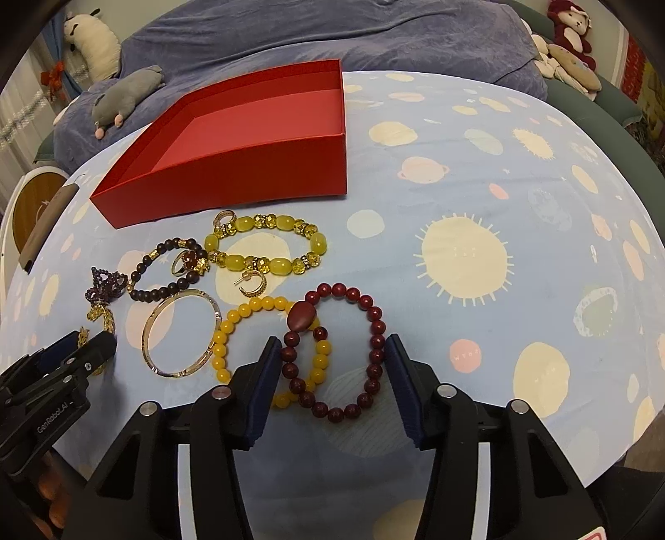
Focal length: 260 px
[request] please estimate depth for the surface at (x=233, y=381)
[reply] Roughly 8.5 centimeters.
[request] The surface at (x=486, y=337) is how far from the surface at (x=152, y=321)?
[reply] Roughly 21.0 centimeters.
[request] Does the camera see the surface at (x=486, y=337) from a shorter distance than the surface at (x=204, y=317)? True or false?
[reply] True.
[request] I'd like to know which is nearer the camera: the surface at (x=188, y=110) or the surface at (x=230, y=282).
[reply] The surface at (x=230, y=282).
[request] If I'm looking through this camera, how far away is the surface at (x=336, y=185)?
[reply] Roughly 16.8 centimeters.
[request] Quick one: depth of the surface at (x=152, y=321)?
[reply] Roughly 14.3 centimeters.
